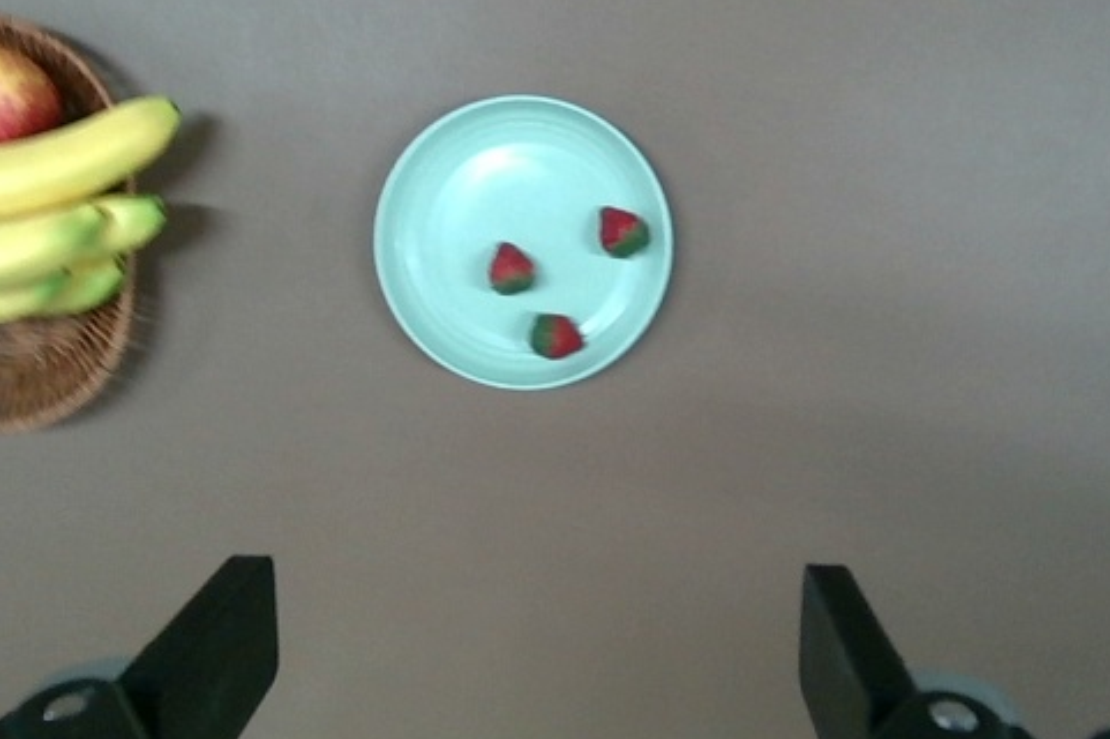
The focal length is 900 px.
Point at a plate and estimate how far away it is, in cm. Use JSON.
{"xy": [465, 211], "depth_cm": 61.8}
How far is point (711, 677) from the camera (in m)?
0.67
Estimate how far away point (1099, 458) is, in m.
0.66
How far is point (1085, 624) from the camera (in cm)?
67.2
